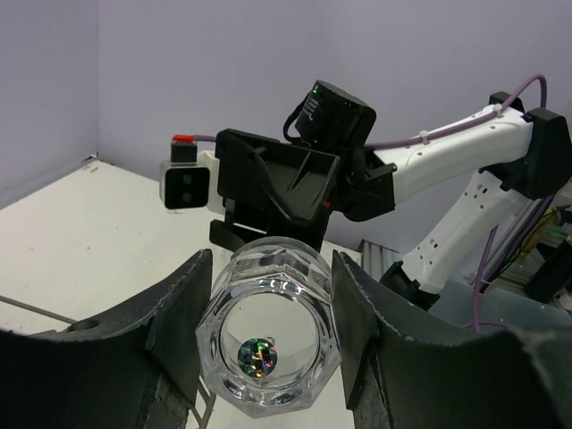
Looking through the camera, point 526,20 is about 61.1 cm away.
Looking through the camera, point 473,217 is about 49.4 cm away.
Looking through the camera, point 76,80 is about 76.4 cm away.
